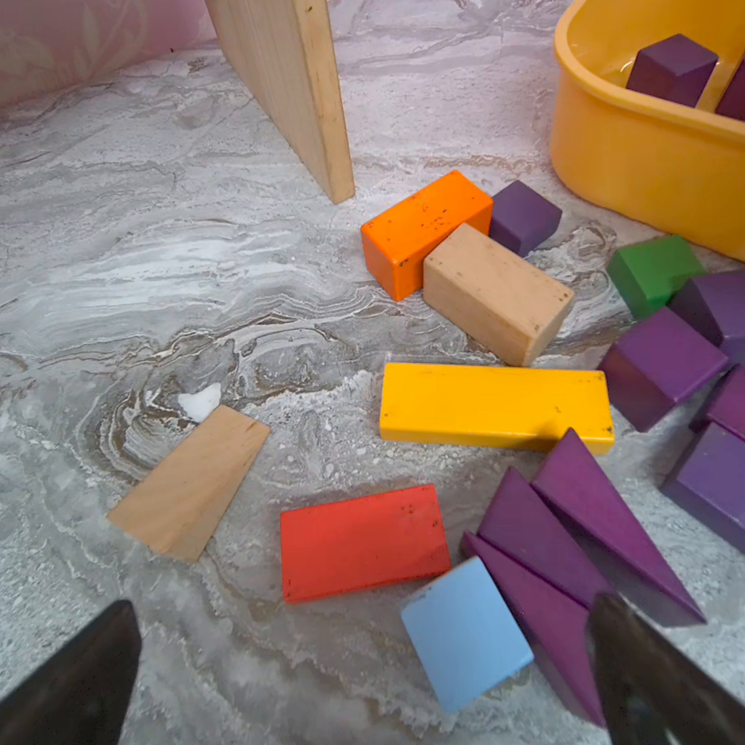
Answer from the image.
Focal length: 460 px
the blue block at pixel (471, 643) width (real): 2.9 cm.
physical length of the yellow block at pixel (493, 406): 9.0 cm.
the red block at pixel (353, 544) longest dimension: 5.9 cm.
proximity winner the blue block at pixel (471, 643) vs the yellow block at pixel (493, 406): The blue block.
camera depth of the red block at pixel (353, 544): 16.5 cm.
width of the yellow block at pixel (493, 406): 3.1 cm.
